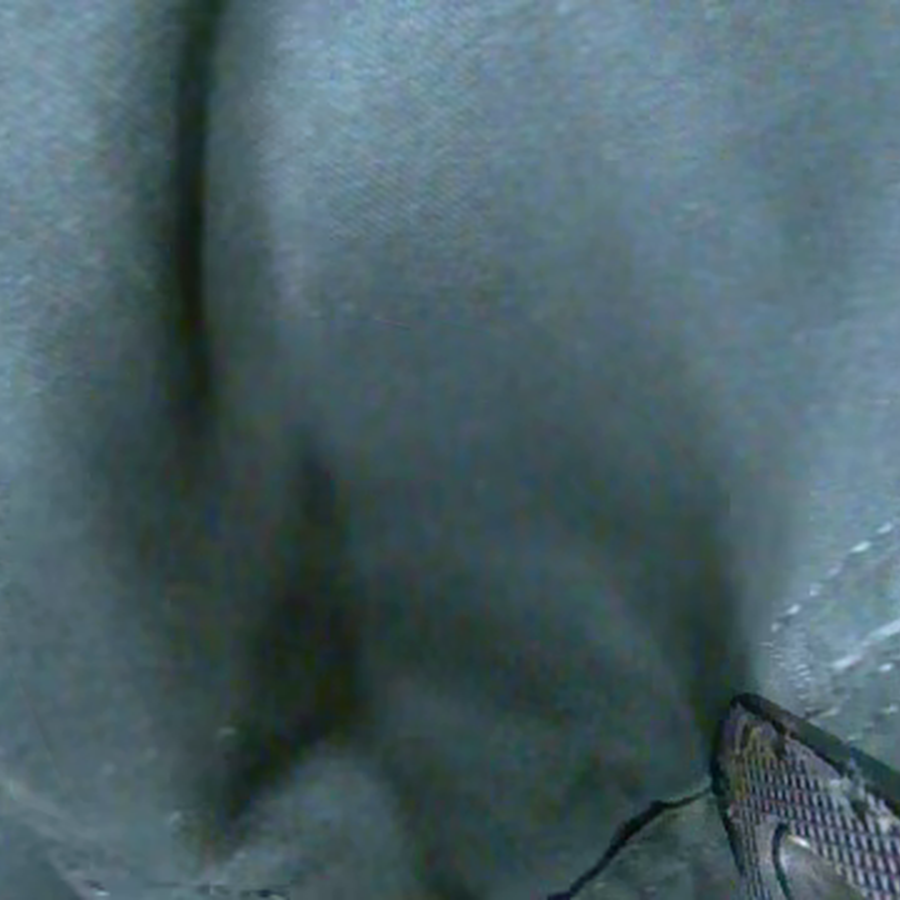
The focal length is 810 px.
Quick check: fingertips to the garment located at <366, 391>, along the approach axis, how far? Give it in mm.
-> 12 millimetres
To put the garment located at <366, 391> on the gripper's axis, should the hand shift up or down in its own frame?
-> up
